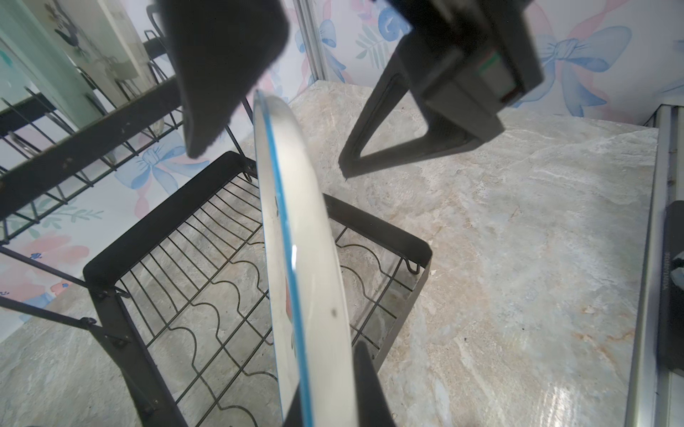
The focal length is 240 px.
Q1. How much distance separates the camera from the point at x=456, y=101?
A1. 8.1cm from the camera.

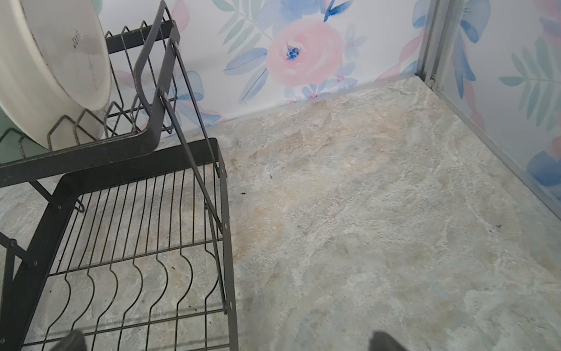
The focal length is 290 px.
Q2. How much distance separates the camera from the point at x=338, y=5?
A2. 53.5cm from the camera.

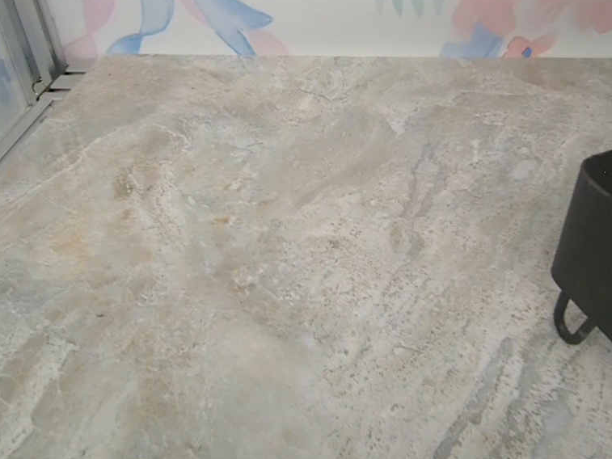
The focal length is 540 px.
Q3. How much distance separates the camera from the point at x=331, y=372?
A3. 22.9cm from the camera.

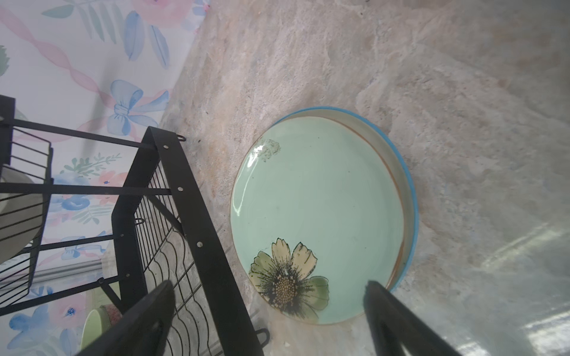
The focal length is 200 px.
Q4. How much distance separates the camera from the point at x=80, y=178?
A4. 55.8cm from the camera.

